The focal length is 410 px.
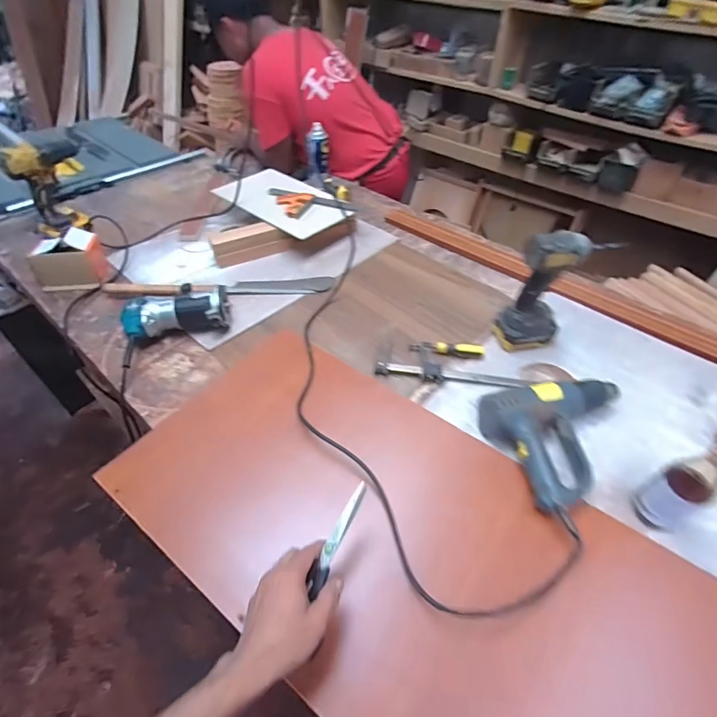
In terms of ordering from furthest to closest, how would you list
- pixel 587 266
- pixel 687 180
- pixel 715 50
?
pixel 587 266 > pixel 687 180 > pixel 715 50

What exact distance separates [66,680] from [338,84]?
1.900m

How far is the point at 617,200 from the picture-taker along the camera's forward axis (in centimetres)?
176.5

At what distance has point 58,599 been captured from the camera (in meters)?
1.208

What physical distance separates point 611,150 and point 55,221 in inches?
78.51

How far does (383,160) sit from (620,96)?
954 millimetres

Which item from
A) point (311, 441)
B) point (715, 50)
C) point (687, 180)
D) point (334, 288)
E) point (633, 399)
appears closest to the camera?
point (311, 441)

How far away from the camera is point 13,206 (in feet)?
3.918

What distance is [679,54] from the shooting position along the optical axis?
4.679ft

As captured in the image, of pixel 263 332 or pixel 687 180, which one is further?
pixel 687 180

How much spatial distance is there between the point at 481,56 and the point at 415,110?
1.354ft

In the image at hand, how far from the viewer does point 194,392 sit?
2.491ft

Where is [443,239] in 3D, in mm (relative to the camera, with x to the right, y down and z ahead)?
(243, -339, 1157)

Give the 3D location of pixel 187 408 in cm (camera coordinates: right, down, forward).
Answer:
(-29.8, 8.7, 70.5)

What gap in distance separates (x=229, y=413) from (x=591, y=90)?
1.884 metres

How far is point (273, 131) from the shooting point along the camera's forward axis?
1.275 metres

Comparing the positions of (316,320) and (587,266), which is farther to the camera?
(587,266)

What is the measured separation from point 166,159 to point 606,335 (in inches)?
60.85

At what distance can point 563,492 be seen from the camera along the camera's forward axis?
572 millimetres

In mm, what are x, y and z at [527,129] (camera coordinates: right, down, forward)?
(746, -1012, 1793)

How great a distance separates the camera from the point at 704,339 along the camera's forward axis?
0.858m

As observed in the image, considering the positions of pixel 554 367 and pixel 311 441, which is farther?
pixel 554 367

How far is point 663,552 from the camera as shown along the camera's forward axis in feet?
1.857
